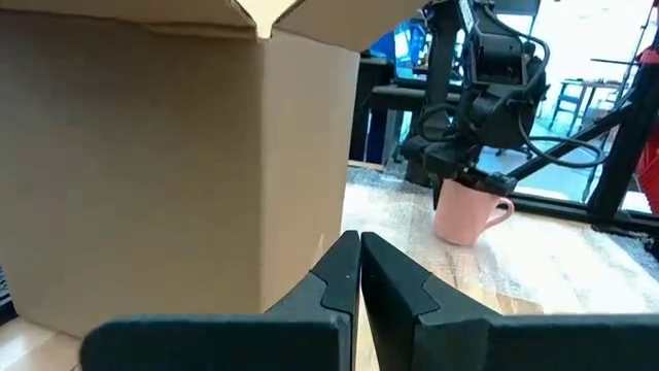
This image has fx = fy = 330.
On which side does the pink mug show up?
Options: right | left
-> right
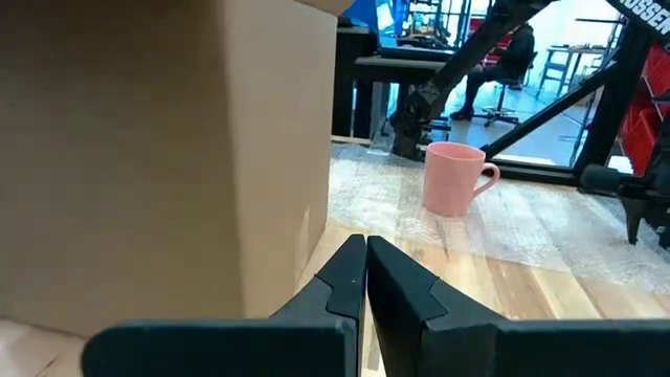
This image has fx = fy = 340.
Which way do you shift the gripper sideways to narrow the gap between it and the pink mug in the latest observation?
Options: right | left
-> right
